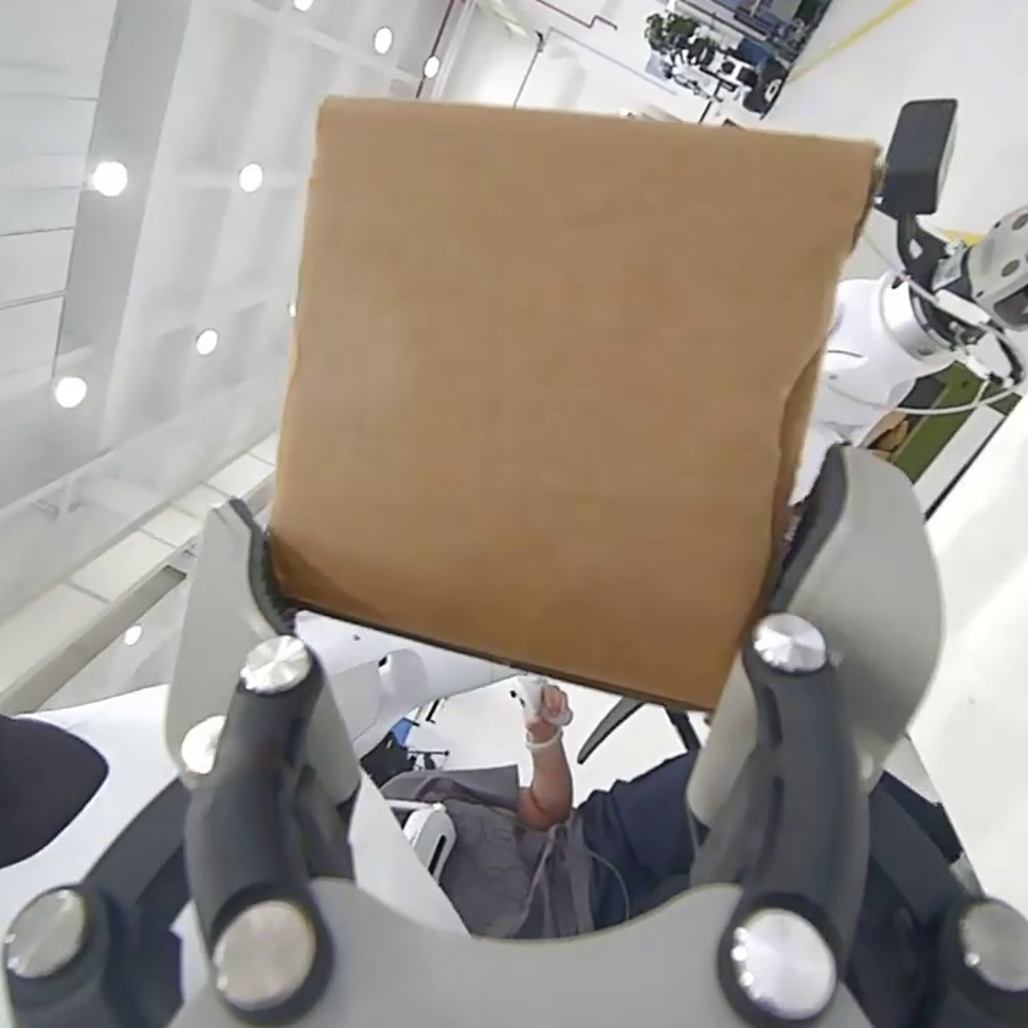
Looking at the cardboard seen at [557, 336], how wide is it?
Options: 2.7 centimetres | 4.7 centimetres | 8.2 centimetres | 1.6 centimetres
8.2 centimetres
